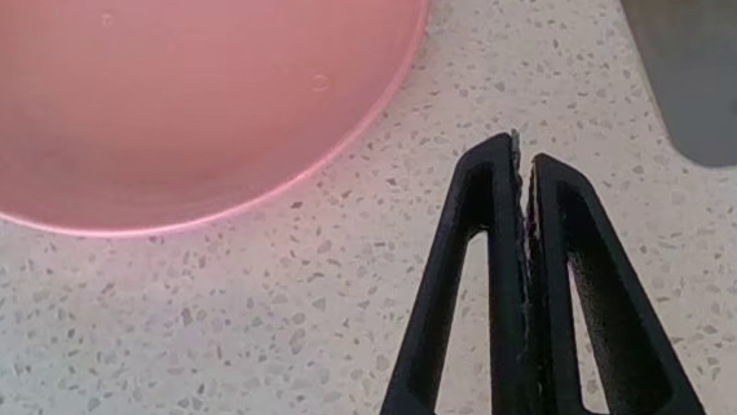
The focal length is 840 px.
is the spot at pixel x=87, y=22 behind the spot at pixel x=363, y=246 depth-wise yep
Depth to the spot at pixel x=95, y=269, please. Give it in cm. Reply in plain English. It's roughly 30.7 cm from the lens.
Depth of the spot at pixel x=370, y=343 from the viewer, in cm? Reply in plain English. 28.1 cm or so.
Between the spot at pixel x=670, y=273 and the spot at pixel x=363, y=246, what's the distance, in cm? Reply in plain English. Around 10.6 cm, point to point.
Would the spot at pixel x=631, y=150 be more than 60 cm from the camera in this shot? nope
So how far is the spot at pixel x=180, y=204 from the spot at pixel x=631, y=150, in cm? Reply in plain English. My estimate is 16.3 cm.
